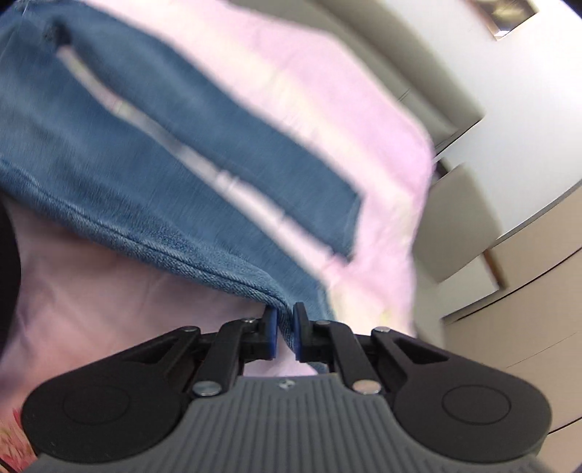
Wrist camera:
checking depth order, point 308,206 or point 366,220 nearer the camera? point 308,206
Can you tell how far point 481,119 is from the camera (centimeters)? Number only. 98.8
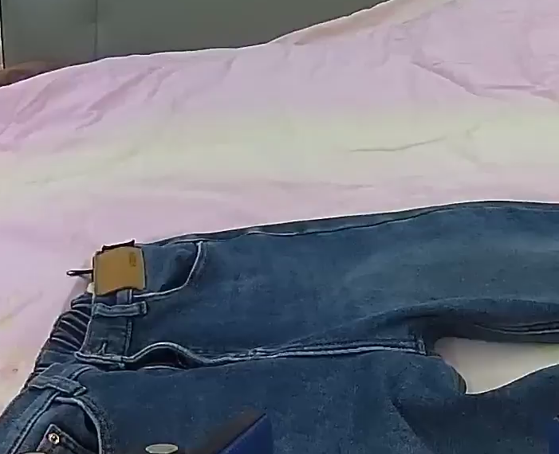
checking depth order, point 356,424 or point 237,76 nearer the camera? point 356,424
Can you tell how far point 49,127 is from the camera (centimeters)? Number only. 89.9
